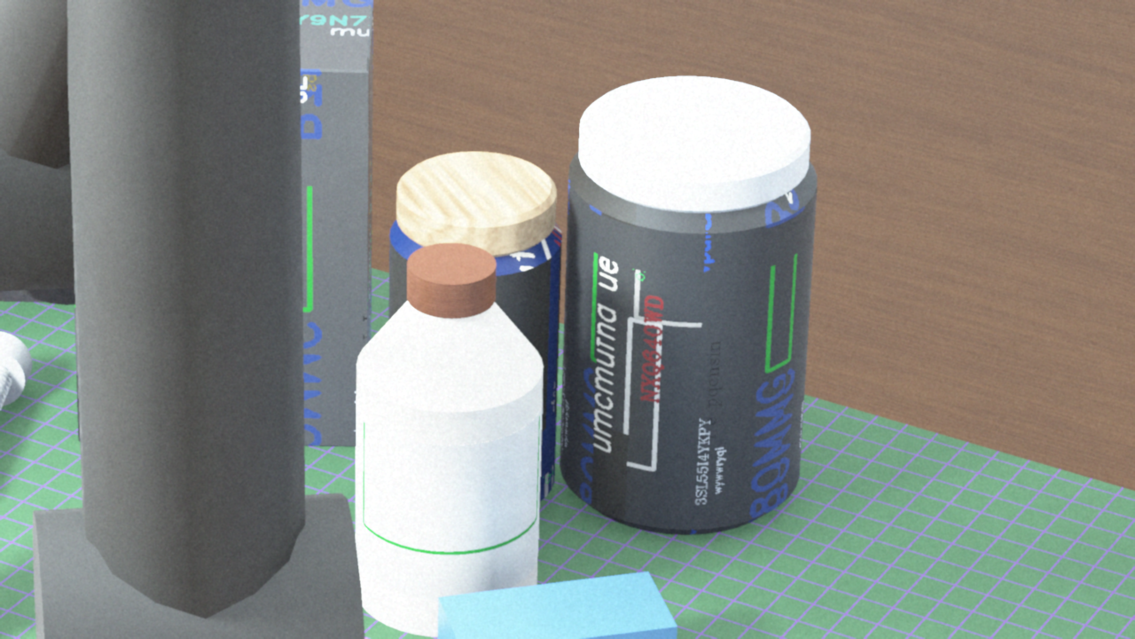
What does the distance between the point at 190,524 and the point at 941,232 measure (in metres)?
2.263

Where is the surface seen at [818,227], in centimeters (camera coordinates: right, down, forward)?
(19.0, -6.9, 336.0)

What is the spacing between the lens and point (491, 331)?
150.1cm

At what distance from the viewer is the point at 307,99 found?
157.6 cm

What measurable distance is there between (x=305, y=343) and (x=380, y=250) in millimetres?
1687

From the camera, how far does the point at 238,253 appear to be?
3.620ft

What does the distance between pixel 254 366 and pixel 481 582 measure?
16.50 inches

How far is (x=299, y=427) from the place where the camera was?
114.4 centimetres

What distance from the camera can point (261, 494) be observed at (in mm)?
1135

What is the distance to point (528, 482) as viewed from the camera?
4.997 ft

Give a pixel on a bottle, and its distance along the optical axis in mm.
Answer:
(446,445), 1498 mm

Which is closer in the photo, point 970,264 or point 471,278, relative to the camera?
point 471,278

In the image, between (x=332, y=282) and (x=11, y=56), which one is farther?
(x=332, y=282)

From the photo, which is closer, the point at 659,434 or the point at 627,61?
the point at 659,434

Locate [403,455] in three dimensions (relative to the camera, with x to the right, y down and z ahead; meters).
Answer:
(-0.056, 0.046, 1.504)

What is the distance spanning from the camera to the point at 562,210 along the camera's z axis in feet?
11.066

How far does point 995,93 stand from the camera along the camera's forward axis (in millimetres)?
3571

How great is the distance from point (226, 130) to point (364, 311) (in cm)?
53.0
